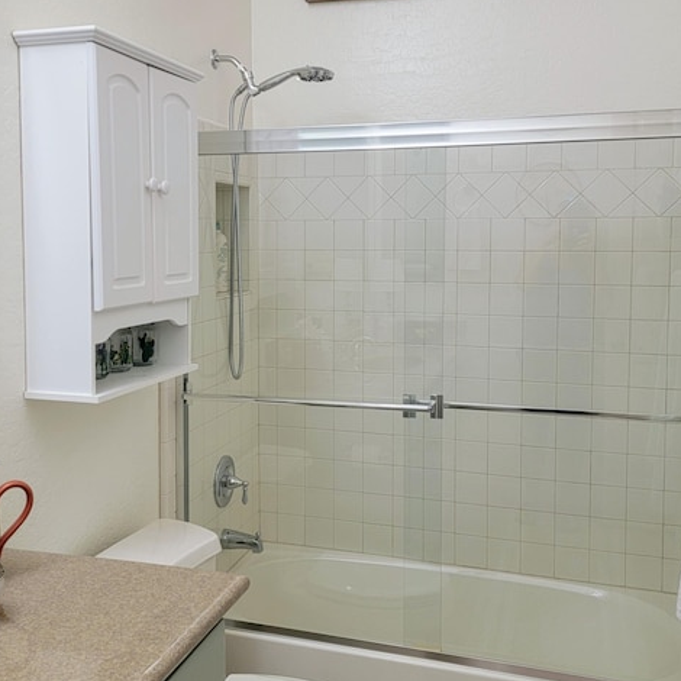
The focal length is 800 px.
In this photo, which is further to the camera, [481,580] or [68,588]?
[481,580]

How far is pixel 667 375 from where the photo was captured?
98.0 inches

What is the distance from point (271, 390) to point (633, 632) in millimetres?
1307

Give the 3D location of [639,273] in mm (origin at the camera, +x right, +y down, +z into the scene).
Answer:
(916, -209, 2508)

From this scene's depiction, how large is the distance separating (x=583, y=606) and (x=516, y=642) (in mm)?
310

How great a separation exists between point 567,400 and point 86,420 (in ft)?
4.96

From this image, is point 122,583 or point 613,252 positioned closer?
point 122,583

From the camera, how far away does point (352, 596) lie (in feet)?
8.45

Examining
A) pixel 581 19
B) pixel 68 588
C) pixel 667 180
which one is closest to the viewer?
pixel 68 588

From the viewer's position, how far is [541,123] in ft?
7.31

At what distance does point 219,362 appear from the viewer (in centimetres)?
258

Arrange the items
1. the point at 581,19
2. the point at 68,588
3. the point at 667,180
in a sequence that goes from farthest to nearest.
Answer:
the point at 581,19
the point at 667,180
the point at 68,588

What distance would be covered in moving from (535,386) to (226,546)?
1.14m

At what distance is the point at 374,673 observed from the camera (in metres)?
2.40

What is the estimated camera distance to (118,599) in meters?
1.35

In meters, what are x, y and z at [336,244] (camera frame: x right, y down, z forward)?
(-0.01, -0.31, 2.54)

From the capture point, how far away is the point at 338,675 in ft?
8.00

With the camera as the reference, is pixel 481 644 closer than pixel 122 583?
No

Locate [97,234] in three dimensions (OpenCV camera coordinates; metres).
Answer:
(-0.51, -0.23, 1.66)

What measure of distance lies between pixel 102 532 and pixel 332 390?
84cm

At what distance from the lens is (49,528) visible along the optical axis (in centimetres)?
187

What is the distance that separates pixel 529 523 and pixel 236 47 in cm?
201

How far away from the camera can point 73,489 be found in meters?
1.97
